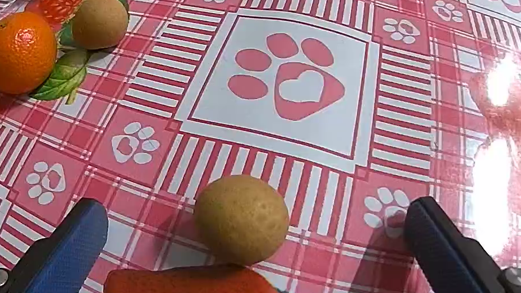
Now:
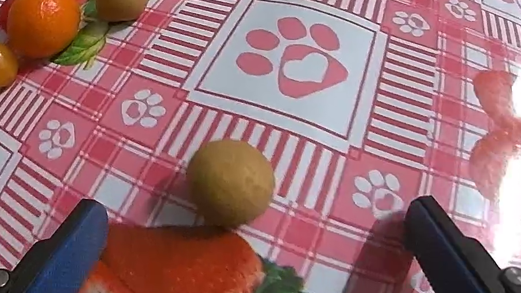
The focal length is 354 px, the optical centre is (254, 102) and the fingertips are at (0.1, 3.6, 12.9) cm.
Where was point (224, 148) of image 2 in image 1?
[229, 183]
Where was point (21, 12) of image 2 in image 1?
out of view
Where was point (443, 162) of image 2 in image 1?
[448, 171]
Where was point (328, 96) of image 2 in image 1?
[328, 115]
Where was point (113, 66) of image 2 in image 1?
[97, 99]
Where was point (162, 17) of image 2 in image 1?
[144, 41]
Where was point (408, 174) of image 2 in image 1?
[416, 188]
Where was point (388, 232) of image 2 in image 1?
[402, 249]
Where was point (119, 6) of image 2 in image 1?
[98, 32]
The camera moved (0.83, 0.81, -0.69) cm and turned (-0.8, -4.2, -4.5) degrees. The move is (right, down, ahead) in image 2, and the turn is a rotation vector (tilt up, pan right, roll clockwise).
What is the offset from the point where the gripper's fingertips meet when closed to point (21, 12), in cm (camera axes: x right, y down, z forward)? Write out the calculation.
Match in image 1: out of view, so can't triangulate
Estimated depth ~ 13.9 cm
Right of the camera ~ -11.2 cm
Down from the camera ~ -4.3 cm
Offset = (right, down, depth) - fingertips = (-11.2, -4.3, 13.9) - (0.1, 3.6, 12.9) = (-11.3, -7.9, 1.0) cm
Between the fingers? no
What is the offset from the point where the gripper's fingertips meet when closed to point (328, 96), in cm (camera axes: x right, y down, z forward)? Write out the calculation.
Match in image 1: (328, 115)
Lens distortion: small
Without the rotation = (328, 115) rotated by (0.8, 4.2, 4.5) degrees = (354, 117)
Shift in x = 354 - 328 = 26 px
Pixels from centre = 354 - 254 = 100 px
Depth = (focal length * move right - pixels from centre * move ahead) / shift = (354 * 0.83 - 100 * (-0.69)) / 26 = (293.82 - (-69)) / 26 = 362.82 / 26 = 14.0 cm
Right of the camera = (x - centre x) * depth / focal length = (328 - 254) * 14.0 / 354 = 2.9 cm
Down from the camera = (y - centre y) * depth / focal length = (96 - 102) * 14.0 / 354 = -0.2 cm
Offset = (right, down, depth) - fingertips = (2.9, -0.2, 14.0) - (0.1, 3.6, 12.9) = (2.8, -3.8, 1.1) cm
Between the fingers? no
